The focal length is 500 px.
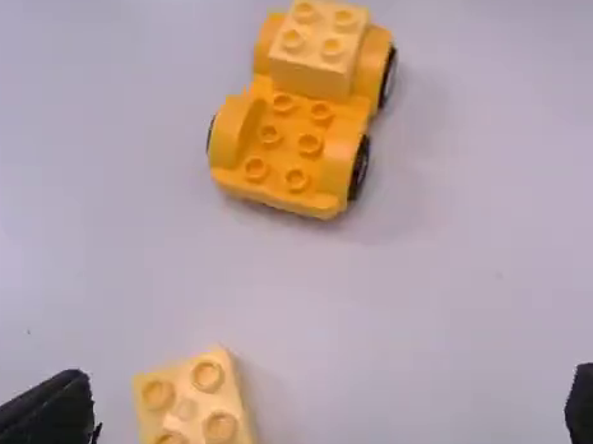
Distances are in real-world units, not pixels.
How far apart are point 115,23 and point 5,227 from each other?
0.383 feet

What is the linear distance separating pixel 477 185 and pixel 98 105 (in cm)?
17.6

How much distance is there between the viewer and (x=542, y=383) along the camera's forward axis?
17.3cm

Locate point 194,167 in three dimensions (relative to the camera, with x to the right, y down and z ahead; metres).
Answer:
(-0.044, -0.024, 0.220)

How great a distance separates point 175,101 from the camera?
0.773ft

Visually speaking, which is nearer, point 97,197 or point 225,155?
point 225,155

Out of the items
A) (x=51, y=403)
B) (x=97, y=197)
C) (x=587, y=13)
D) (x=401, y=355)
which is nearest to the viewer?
(x=51, y=403)

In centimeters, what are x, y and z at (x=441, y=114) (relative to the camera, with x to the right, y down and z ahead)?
(6.6, -4.9, 22.3)

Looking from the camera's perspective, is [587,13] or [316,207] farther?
[587,13]

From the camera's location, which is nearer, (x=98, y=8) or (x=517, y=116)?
(x=517, y=116)

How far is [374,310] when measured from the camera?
18.8 centimetres

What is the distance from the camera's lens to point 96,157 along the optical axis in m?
0.225

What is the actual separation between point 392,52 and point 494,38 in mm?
68

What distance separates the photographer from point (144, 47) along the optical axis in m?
0.251

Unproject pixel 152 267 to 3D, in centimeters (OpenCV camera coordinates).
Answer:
(-5.6, 1.8, 20.2)

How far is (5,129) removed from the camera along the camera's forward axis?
0.235 m

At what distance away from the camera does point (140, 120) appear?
0.762 feet

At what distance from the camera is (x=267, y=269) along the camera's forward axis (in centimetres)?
19.8

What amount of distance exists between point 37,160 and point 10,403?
17.1cm

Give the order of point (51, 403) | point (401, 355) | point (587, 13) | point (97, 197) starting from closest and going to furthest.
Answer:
1. point (51, 403)
2. point (401, 355)
3. point (97, 197)
4. point (587, 13)

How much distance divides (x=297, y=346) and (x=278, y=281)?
2.6 centimetres

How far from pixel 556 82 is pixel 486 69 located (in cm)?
3.3

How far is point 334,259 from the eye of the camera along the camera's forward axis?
19.8 centimetres
